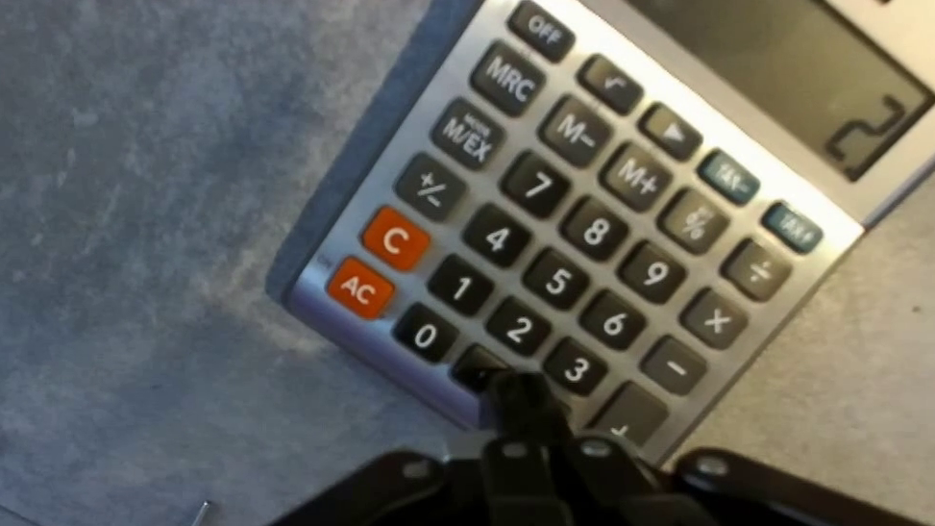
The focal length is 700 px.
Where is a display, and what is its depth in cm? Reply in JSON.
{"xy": [815, 79], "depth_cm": 15.4}
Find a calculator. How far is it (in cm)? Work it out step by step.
Location: (381, 310)
Edges: (299, 227), (872, 227)
Size in the image = 872 - 299 = 573 px
Physical size ≈ 13.5 cm
Distance from the camera = focal length · physical size / size in the image = 700 · 13.5 / 573 = 16.5 cm
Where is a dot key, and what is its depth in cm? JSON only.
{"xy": [477, 366], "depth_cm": 17.2}
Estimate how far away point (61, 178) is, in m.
0.17
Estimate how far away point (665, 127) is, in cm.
15.7
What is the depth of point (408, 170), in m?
0.16
